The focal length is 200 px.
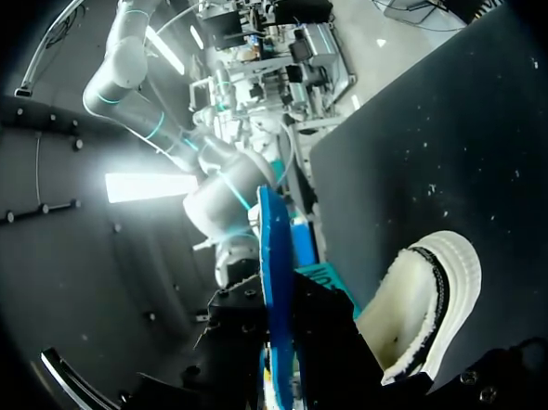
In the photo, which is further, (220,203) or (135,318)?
(135,318)

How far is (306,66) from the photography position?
1.761m

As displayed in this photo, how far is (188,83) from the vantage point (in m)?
3.966

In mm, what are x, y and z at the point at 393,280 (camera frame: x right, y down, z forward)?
(91, 59, 123)

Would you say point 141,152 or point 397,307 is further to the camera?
point 141,152

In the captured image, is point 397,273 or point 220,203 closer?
point 397,273

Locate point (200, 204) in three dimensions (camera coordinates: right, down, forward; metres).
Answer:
(-0.130, -0.001, 0.330)

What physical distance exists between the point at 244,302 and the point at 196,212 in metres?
0.283

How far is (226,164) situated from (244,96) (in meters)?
3.611

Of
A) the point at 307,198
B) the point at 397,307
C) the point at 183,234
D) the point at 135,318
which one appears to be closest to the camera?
the point at 397,307

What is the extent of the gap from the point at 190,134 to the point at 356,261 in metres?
0.571

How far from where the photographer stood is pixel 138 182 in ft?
6.031

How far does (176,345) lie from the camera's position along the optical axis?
8.312 feet

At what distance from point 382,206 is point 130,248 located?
119.70 inches

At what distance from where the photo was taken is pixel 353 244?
15.12 inches

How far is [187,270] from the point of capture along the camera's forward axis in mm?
3553

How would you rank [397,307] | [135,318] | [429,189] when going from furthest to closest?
1. [135,318]
2. [429,189]
3. [397,307]

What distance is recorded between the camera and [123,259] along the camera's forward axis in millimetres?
2052

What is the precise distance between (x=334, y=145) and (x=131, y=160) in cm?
310.5

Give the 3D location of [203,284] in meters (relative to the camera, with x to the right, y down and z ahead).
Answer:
(-1.598, 1.801, 4.009)

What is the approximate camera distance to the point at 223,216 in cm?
33.6

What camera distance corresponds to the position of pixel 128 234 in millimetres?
2236

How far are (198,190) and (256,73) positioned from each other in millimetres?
1965
